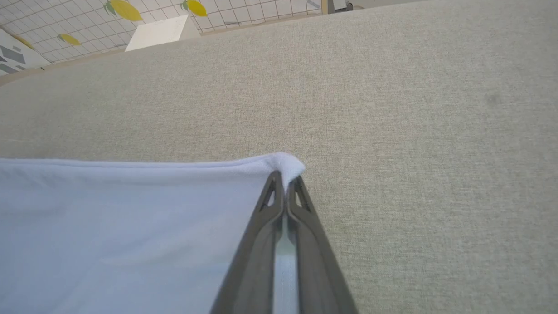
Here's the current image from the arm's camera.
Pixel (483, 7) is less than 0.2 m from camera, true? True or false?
false

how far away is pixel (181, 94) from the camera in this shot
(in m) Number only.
0.264

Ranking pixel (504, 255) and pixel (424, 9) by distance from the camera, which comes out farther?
pixel (424, 9)

